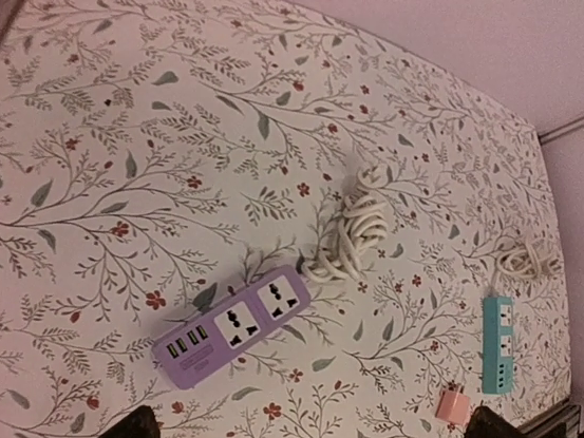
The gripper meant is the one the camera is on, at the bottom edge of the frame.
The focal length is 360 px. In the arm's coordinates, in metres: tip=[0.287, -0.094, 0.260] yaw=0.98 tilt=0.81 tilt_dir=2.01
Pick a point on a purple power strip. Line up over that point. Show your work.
Purple power strip: at (203, 345)
Where the gripper would land: (186, 361)
Offset right in the picture ≈ 0.015 m
Offset up in the picture ≈ 0.015 m
Picture right, in the arm's axes = (cos(yaw), sin(yaw)) = (cos(0.98), sin(0.98)) = (0.557, 0.830)
Picture up, in the arm's axes = (-sin(yaw), cos(yaw)) = (-0.830, 0.557)
Move = offset right × picture right + offset up × picture up = 0.015 × (0.557, 0.830) + 0.015 × (-0.830, 0.557) = (-0.004, 0.021) m
Target = tip + move = (0.287, -0.094) + (-0.004, 0.021) = (0.283, -0.073) m
Distance to move = √((-0.004)² + 0.021²) = 0.021 m
Already lined up (within 0.02 m)? 0.021 ≥ 0.02, so no
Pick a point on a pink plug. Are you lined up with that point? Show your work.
Pink plug: at (454, 405)
Where the gripper would land: (186, 361)
Offset right in the picture ≈ 0.349 m
Offset up in the picture ≈ -0.079 m
Picture right, in the arm's axes = (cos(yaw), sin(yaw)) = (cos(0.98), sin(0.98)) = (0.557, 0.830)
Picture up, in the arm's axes = (-sin(yaw), cos(yaw)) = (-0.830, 0.557)
Move = offset right × picture right + offset up × picture up = 0.349 × (0.557, 0.830) + (-0.079) × (-0.830, 0.557) = (0.260, 0.246) m
Target = tip + move = (0.287, -0.094) + (0.260, 0.246) = (0.547, 0.152) m
Distance to move = √(0.260² + 0.246²) = 0.358 m
Lined up (within 0.02 m)? 0.358 ≥ 0.02, so no
